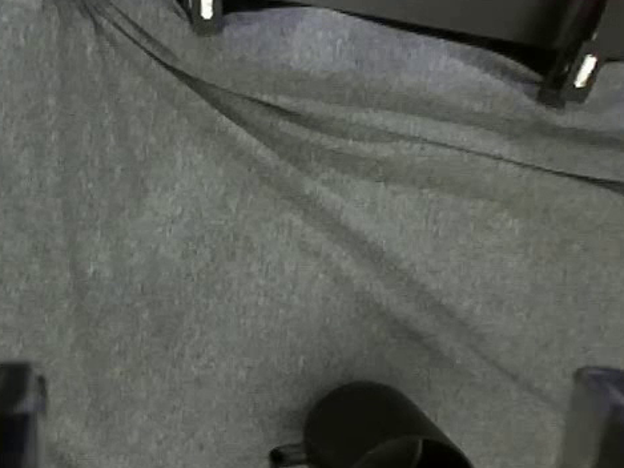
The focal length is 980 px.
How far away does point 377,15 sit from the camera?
0.600 meters

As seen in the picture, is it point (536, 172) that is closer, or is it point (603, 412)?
point (603, 412)

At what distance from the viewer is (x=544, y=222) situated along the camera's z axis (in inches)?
26.05

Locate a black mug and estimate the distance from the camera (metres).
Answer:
(363, 440), 0.588 metres

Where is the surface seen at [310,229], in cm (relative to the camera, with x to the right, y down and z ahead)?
(-0.2, -0.3, 62.9)

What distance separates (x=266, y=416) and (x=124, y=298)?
0.128m

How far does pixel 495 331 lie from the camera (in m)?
0.672

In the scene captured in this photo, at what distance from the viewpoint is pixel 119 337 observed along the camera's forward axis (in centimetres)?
61.8

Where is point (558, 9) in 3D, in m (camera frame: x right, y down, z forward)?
(0.140, -0.130, 0.620)

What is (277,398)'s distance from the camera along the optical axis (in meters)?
0.653

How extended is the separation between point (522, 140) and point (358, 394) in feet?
0.610

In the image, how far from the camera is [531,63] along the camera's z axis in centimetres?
63.0

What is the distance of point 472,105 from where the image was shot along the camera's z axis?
0.606 meters

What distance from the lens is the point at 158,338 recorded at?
62.4 centimetres

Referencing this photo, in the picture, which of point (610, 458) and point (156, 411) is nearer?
point (610, 458)

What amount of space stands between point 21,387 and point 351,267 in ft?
1.657

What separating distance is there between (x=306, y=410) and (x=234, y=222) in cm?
13.9

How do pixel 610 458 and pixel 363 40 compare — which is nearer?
pixel 610 458
